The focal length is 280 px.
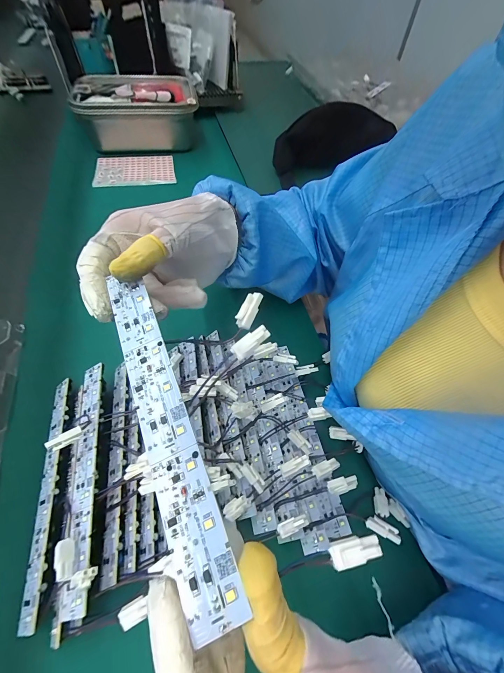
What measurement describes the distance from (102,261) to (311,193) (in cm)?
28.4

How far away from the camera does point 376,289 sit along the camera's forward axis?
0.21 metres

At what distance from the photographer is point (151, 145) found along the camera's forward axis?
65.0 cm

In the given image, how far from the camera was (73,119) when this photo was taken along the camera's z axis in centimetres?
53.4

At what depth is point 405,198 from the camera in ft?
0.76

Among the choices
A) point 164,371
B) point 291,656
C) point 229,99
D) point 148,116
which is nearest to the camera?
point 291,656

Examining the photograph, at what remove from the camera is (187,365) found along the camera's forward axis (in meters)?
0.32

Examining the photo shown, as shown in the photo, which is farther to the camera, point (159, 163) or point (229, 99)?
point (229, 99)

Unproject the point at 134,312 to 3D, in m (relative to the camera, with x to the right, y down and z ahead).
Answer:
(-0.072, -0.015, 0.172)

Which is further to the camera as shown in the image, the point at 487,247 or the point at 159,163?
the point at 159,163

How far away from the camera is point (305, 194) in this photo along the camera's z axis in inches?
14.41

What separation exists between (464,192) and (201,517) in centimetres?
21.3

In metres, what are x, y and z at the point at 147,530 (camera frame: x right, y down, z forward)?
(-0.086, 0.160, 0.230)

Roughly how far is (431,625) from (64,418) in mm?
325

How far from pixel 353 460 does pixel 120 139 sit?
0.75 metres

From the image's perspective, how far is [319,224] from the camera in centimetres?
34.5

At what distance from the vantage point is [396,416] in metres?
0.17

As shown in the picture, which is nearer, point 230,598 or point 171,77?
point 230,598

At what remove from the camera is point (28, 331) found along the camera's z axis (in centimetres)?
34.5

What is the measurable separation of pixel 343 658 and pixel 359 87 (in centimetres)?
111.1

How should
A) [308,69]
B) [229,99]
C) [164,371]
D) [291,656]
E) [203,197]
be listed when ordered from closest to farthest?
[291,656]
[164,371]
[203,197]
[229,99]
[308,69]

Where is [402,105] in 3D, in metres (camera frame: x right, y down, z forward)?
(0.408, -0.624, 0.756)

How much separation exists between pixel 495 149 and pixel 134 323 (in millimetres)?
221
